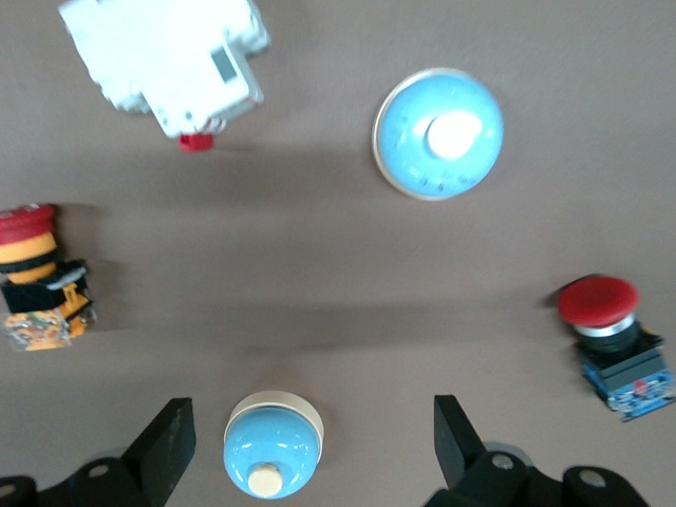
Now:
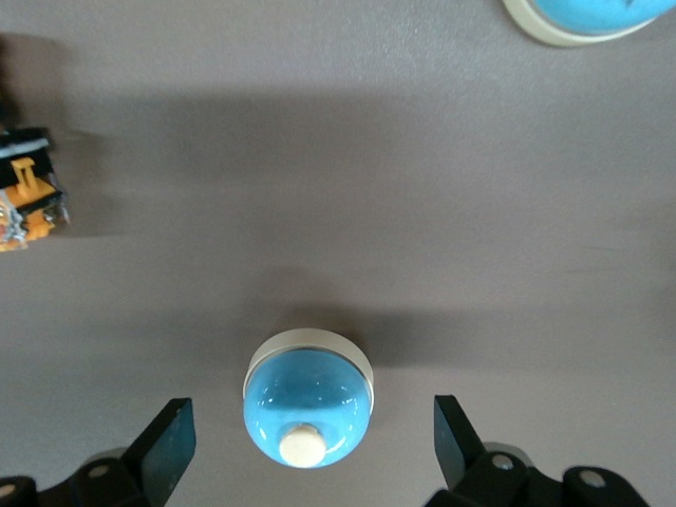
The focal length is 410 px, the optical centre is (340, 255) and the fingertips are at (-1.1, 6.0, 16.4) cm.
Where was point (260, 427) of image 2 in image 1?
[235, 466]
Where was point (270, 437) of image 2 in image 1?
[242, 474]
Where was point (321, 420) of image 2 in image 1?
[279, 460]
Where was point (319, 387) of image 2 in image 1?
[278, 435]
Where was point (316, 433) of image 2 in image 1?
[275, 470]
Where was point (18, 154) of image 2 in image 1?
[67, 283]
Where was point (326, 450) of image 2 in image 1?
[283, 484]
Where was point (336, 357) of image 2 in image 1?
[291, 412]
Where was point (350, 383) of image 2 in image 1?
[301, 432]
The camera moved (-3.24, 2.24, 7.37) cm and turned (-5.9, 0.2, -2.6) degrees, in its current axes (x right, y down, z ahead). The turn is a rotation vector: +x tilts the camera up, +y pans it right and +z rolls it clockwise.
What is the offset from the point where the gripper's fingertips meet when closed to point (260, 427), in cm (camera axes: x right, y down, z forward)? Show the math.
In image 1: (235, 466)
Lens distortion: small
Corrected for the turn = (235, 466) rotated by (5.9, -0.2, 2.6) degrees = (230, 411)
Parallax in x = 230 − 260 = -30 px
Pixels from centre = 230 − 340 = -110 px
Depth = (focal length × move right − pixels from centre × move ahead) / parallax = (410 × (-3.24) − (-110) × 7.37) / (-30) = (-1328.4 − (-810.7)) / (-30) = -517.7 / (-30) = 17.3 cm
Right of the camera = (x − centre x) × depth / focal length = (260 − 340) × 17.3 / 410 = -3.4 cm
Down from the camera = (y − centre y) × depth / focal length = (427 − 255) × 17.3 / 410 = 7.3 cm
Offset = (right, down, depth) − fingertips = (-3.4, 7.3, 17.3) − (-1.1, 6.0, 16.4) = (-2.3, 1.3, 0.9) cm
Between the fingers? maybe
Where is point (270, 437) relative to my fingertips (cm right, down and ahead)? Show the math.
In image 1: (242, 474)
Lens distortion: small
Corrected for the turn = (242, 474) rotated by (5.9, -0.2, 2.6) degrees = (237, 418)
Parallax in x = 237 − 270 = -33 px
Pixels from centre = 237 − 340 = -103 px
Depth = (focal length × move right − pixels from centre × move ahead) / parallax = (410 × (-3.24) − (-103) × 7.37) / (-33) = (-1328.4 − (-759.11)) / (-33) = -569.29 / (-33) = 17.3 cm
Right of the camera = (x − centre x) × depth / focal length = (270 − 340) × 17.3 / 410 = -3.0 cm
Down from the camera = (y − centre y) × depth / focal length = (437 − 255) × 17.3 / 410 = 7.7 cm
Offset = (right, down, depth) − fingertips = (-3.0, 7.7, 17.3) − (-1.1, 6.0, 16.4) = (-1.9, 1.7, 0.9) cm
Between the fingers? no
